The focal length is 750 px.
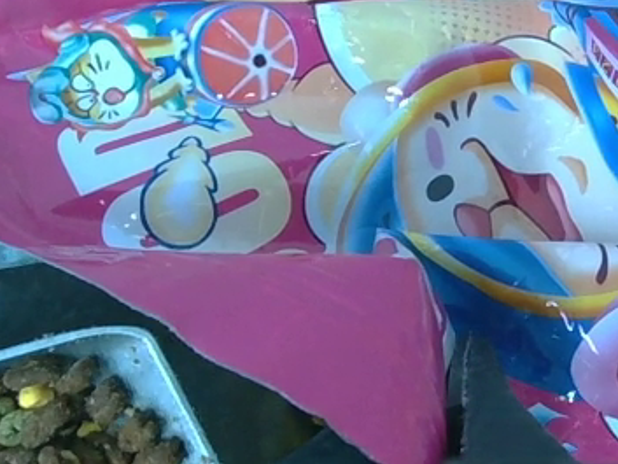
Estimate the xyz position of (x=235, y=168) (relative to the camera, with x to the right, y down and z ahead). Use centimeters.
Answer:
(-1.4, -1.3, 16.2)

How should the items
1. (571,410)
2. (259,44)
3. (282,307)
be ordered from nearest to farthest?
(282,307)
(571,410)
(259,44)

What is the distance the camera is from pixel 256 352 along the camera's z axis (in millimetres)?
103

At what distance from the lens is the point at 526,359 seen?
0.146 metres

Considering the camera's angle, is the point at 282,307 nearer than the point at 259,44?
Yes

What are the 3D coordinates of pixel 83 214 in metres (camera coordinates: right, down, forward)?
(-0.043, -0.003, 0.160)

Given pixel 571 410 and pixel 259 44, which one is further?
pixel 259 44

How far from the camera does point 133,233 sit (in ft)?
0.523

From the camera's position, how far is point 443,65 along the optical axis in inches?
6.42

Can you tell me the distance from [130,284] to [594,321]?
89 millimetres

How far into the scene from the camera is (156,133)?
165 millimetres

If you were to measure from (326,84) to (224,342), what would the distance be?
7.8 cm

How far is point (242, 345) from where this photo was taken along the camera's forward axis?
0.104m

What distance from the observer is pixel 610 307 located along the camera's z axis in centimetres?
14.6

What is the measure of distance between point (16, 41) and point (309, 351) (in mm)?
104

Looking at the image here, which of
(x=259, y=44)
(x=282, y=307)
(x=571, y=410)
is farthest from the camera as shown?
(x=259, y=44)

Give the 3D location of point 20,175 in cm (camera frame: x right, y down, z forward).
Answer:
(-5.4, -1.1, 16.1)

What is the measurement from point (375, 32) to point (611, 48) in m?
0.053

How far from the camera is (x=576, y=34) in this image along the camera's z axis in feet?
0.526

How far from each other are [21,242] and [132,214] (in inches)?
0.79

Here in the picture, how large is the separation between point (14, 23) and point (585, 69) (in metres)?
0.120

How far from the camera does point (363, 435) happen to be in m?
0.088
